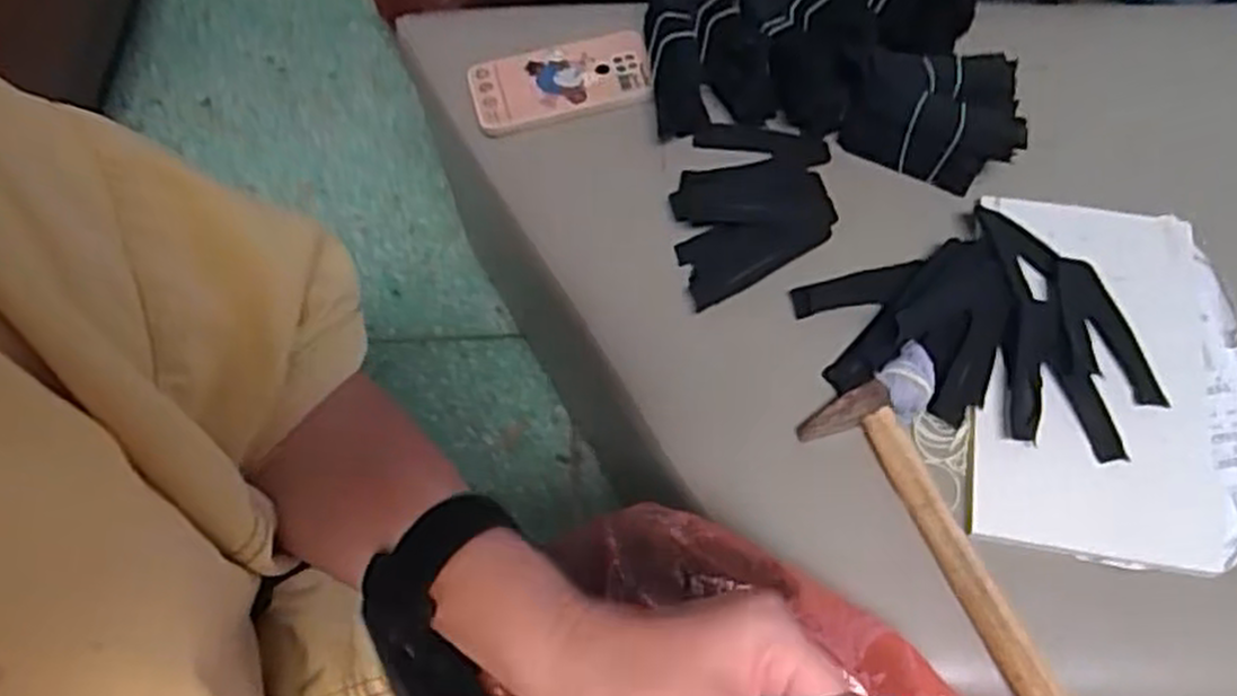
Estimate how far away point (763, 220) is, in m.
0.668
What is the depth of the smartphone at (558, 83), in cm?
73.2
